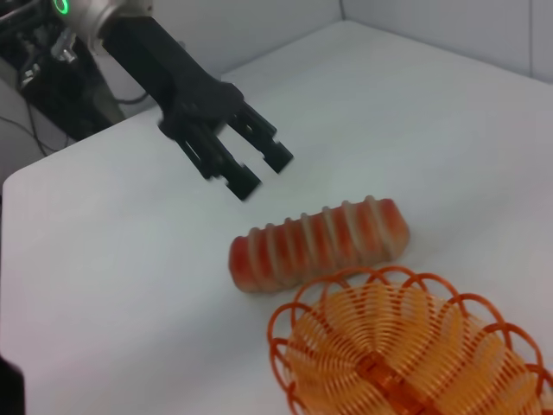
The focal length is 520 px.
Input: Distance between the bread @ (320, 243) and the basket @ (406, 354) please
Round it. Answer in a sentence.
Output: The segment joining the bread and the basket has a length of 0.12 meters.
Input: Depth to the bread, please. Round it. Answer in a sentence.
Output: The depth of the bread is 0.46 meters.
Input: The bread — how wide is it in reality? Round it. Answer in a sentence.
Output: To grasp the bread, the gripper must open about 0.06 meters.
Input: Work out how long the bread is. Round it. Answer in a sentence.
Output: Measured end to end, the bread is approximately 0.16 meters.
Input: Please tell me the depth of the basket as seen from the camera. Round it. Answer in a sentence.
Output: In camera coordinates, the basket has a depth of 0.38 meters.
